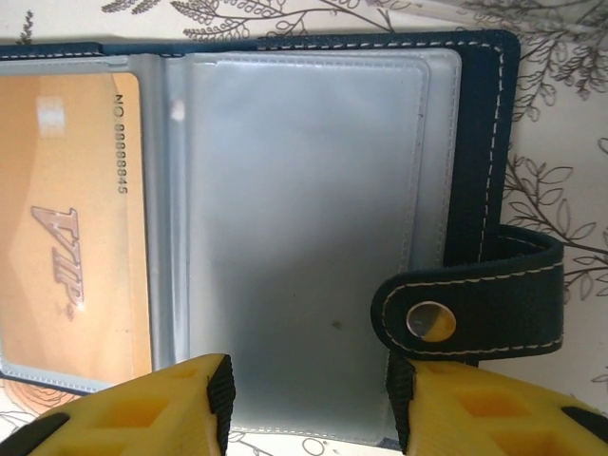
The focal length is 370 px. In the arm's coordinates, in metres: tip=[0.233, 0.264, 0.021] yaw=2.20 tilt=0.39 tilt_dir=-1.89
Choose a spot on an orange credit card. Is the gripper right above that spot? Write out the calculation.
Orange credit card: at (66, 237)
Where the gripper would land: (314, 362)
Offset right in the image: about -0.072 m
Offset up in the image: about 0.032 m
Image right, in the arm's axes = (cos(yaw), sin(yaw)) = (cos(2.20), sin(2.20)) = (-0.589, 0.808)
Image up, in the arm's axes = (-sin(yaw), cos(yaw)) = (-0.808, -0.589)
Move = offset right * image right + offset up * image up = -0.072 * (-0.589, 0.808) + 0.032 * (-0.808, -0.589) = (0.017, -0.077) m
New position = tip + move = (0.233, 0.264) + (0.017, -0.077) = (0.250, 0.187) m
Length of the move = sqrt(0.017^2 + (-0.077)^2) = 0.079 m
Lined up (within 0.02 m)? 0.079 >= 0.02, so no
